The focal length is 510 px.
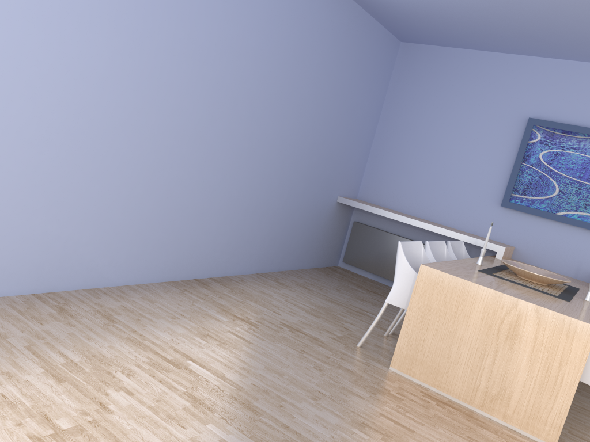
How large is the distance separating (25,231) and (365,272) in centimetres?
392

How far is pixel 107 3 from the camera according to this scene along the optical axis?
285 cm

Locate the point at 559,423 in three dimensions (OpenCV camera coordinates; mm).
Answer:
(1428, 1095, 2762)

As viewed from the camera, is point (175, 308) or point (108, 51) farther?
point (175, 308)

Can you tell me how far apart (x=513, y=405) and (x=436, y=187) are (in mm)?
3014

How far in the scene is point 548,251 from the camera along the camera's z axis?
492 centimetres

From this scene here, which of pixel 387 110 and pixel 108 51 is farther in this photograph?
pixel 387 110

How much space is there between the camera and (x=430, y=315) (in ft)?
10.4

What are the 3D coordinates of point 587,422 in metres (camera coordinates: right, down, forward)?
(1.88, 1.30, 3.29)

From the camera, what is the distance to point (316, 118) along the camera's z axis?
487cm

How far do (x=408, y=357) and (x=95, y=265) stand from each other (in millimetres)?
2088

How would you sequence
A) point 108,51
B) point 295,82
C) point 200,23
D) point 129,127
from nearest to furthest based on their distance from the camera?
1. point 108,51
2. point 129,127
3. point 200,23
4. point 295,82

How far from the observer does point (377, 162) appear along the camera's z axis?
593 centimetres

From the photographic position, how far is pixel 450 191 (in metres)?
5.46

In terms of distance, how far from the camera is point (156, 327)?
2986 millimetres

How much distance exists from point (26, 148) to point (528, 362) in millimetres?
2982

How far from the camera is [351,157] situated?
5650 millimetres

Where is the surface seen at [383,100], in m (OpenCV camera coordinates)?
(1.02, -1.39, 5.88)

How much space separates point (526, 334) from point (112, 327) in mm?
2313

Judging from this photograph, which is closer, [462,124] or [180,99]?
[180,99]

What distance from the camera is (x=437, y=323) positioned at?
3140 millimetres

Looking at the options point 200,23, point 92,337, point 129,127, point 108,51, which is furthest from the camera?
point 200,23

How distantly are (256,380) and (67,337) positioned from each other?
3.22ft
